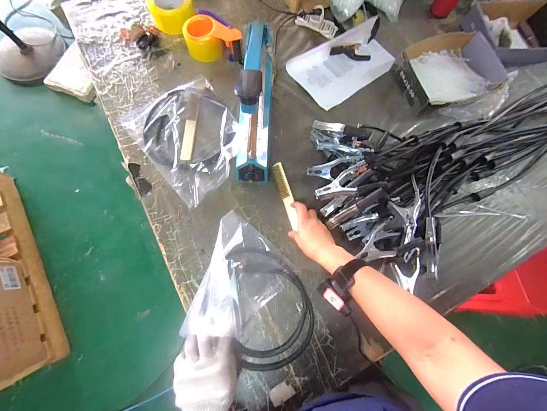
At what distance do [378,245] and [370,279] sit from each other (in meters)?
0.20

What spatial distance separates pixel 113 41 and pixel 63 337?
4.055ft

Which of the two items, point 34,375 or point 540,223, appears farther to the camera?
point 34,375

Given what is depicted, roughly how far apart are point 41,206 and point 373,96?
161.7 centimetres

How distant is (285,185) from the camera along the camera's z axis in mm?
571

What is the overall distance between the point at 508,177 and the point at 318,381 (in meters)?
0.69

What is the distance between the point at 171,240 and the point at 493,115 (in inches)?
34.71

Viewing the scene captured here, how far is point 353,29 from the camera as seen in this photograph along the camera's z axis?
69.3 cm

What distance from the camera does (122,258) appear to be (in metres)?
1.28

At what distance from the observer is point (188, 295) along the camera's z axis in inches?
20.38

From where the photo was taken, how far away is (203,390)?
0.39 meters

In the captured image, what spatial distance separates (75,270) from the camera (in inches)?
47.50

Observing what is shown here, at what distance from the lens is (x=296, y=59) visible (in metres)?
0.68

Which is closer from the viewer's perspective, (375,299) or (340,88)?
(375,299)

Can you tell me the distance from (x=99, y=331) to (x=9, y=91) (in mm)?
1553

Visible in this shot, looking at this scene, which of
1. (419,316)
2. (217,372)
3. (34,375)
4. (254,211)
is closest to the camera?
(419,316)

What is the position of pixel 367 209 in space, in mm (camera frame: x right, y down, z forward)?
(215, 10, 558)

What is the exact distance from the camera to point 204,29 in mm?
638

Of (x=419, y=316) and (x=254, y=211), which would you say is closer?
(x=419, y=316)

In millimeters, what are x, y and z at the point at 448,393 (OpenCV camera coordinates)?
(193, 208, 269)

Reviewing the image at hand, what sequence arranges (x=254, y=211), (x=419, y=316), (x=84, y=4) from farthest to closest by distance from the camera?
(x=84, y=4), (x=254, y=211), (x=419, y=316)

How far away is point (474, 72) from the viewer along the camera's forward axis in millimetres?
693

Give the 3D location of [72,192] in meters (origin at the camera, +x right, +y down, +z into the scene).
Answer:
(-1.069, -0.071, 1.296)
